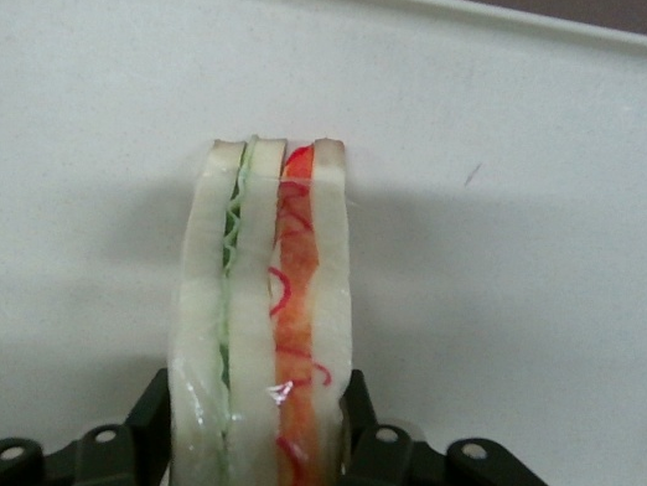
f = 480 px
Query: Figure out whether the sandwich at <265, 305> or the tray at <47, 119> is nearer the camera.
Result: the sandwich
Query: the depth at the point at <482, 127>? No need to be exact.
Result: 18 centimeters
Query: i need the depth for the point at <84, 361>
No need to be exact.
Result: 18 centimeters
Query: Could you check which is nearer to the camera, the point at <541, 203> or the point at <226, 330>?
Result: the point at <226, 330>
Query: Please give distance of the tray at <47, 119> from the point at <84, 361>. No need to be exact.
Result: 9 centimeters
